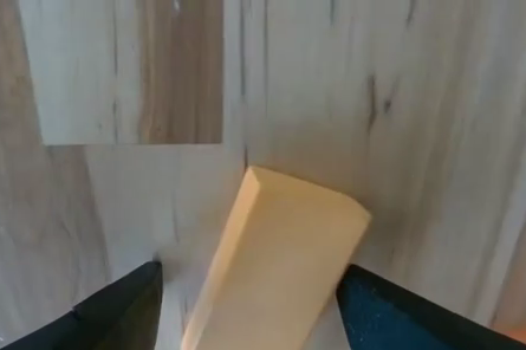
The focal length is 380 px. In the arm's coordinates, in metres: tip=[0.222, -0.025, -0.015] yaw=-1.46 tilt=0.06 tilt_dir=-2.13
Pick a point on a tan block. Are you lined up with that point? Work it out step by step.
Tan block: at (274, 282)
Spot straight below the gripper: (257, 283)
Gap right in the image ≈ 0.003 m
Gap up in the image ≈ 0.008 m
Image right, in the arm's axes = (cos(yaw), sin(yaw)) = (cos(-1.46), sin(-1.46)) = (0.111, -0.994)
Image up, in the arm's axes = (-sin(yaw), cos(yaw)) = (0.994, 0.111)
Move = gap right × image right + gap up × image up = 0.003 × (0.111, -0.994) + 0.008 × (0.994, 0.111) = (0.008, -0.002) m
New position = tip + move = (0.222, -0.025) + (0.008, -0.002) = (0.230, -0.027) m
Distance to move = √(0.008² + (-0.002)²) = 0.008 m
Lined up (within 0.02 m)? 0.008 < 0.02, so yes
